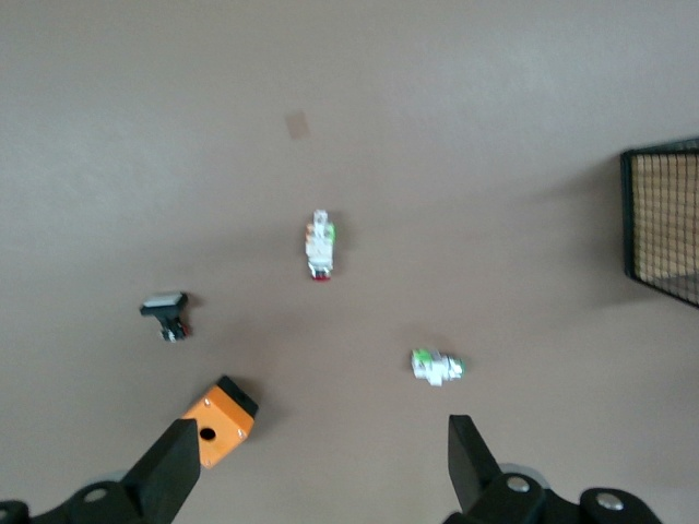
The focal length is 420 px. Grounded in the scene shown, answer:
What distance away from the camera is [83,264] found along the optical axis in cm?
54.6

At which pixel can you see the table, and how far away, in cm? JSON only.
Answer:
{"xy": [321, 449], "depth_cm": 60.6}

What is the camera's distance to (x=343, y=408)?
58.8cm

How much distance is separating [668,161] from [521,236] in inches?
6.51

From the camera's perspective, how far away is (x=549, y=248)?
1.708ft

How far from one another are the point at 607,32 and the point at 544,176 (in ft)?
0.53

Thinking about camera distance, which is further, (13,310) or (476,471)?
(13,310)

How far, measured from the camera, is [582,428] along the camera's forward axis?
58.3cm

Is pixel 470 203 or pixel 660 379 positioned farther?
pixel 660 379

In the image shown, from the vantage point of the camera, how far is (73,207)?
1.731ft

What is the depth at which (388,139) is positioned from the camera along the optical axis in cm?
49.5

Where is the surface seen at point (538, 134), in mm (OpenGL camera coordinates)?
(215, 153, -487)

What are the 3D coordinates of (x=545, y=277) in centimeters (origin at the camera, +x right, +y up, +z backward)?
(24.2, -1.4, -53.0)

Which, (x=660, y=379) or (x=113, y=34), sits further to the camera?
(x=660, y=379)

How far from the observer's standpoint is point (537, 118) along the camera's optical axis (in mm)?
483

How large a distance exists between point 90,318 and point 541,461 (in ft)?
2.16

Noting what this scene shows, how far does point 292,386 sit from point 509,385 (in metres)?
0.30

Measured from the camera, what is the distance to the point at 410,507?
627mm
